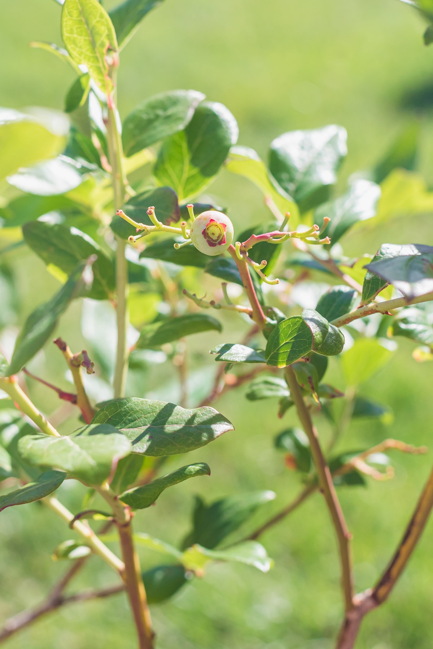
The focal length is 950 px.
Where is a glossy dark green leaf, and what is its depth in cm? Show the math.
Pixel: (162, 425)
Endpoints: (93, 417), (232, 429)
Size in the image = sqrt((232 - 93)^2 + (429 - 417)^2) = 140 px
Actual size: about 3.5 cm
Distance from the camera = focal length * actual size / size in the image = 950 * 3.5 / 140 = 23.8 cm
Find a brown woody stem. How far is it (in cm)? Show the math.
Pixel: (326, 488)
Endpoints: (289, 365), (351, 606)
Size in the image = sqrt((351 - 289)^2 + (606 - 365)^2) = 249 px
Actual size: about 7.4 cm
Distance from the camera = focal length * actual size / size in the image = 950 * 7.4 / 249 = 28.2 cm
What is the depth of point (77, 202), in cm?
34.2
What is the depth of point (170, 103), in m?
0.291
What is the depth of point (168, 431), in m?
0.235
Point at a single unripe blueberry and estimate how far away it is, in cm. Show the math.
Pixel: (211, 232)
Endpoints: (210, 254), (213, 210)
Size in the image = sqrt((213 - 210)^2 + (254 - 210)^2) = 44 px
Actual size: about 1.1 cm
Distance from the camera = focal length * actual size / size in the image = 950 * 1.1 / 44 = 23.8 cm
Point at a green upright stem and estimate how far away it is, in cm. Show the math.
Pixel: (120, 256)
Endpoints: (114, 110), (122, 396)
Size in the image = sqrt((122 - 114)^2 + (396 - 110)^2) = 286 px
Actual size: about 8.8 cm
Distance from the camera = focal length * actual size / size in the image = 950 * 8.8 / 286 = 29.2 cm
